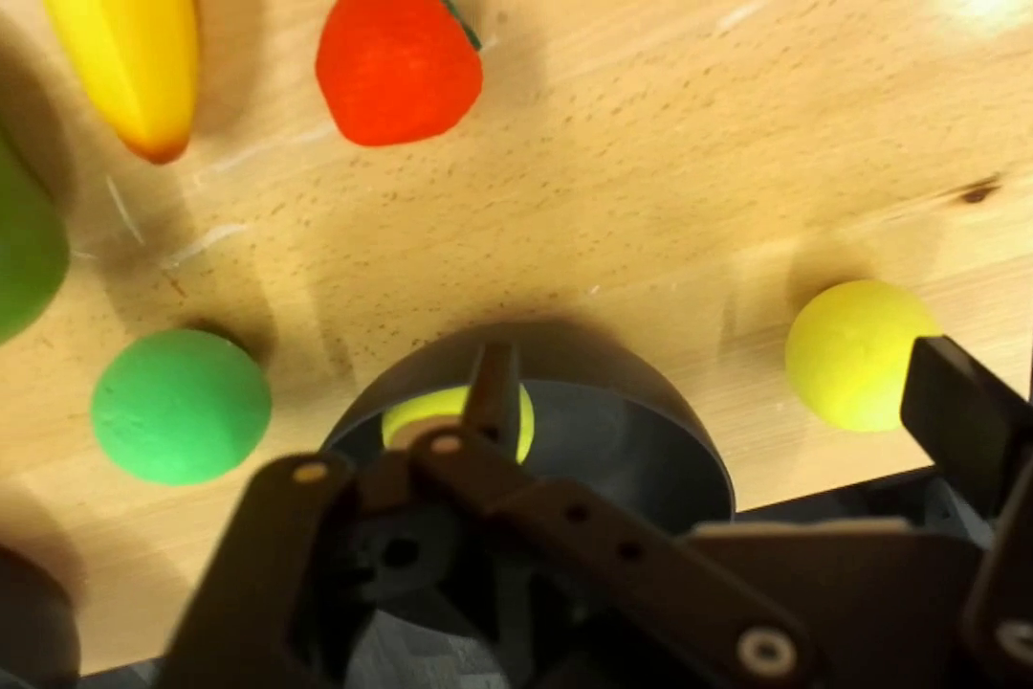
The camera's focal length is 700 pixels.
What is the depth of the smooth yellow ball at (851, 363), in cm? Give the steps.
True size ≈ 6.1 cm
Endpoints: (825, 422), (888, 283)
Size in pixels = √((888 - 825)² + (422 - 283)²) = 153 px
Depth = focal length × true size / size in pixels = 700 × 6.1 / 153 = 27.9 cm
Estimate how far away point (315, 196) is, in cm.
26.0
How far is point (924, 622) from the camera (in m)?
0.079
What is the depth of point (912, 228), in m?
0.276
